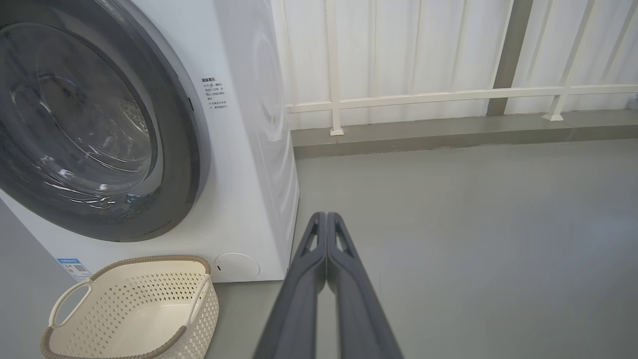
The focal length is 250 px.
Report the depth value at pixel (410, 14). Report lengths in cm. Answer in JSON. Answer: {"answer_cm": 104.6}
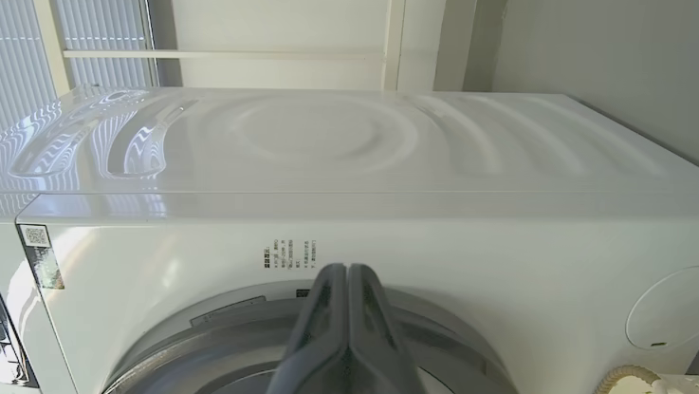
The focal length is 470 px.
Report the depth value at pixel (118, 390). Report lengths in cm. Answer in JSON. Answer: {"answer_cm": 41.2}
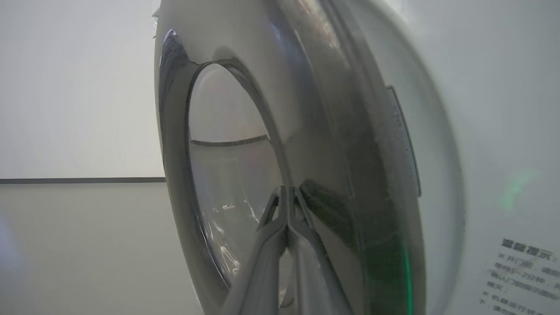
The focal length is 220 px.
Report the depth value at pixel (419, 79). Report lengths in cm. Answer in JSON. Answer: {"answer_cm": 12.4}
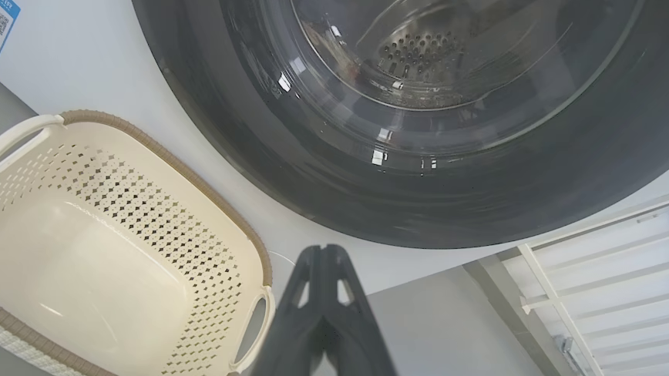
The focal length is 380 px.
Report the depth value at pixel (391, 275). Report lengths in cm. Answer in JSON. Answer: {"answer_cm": 51.5}
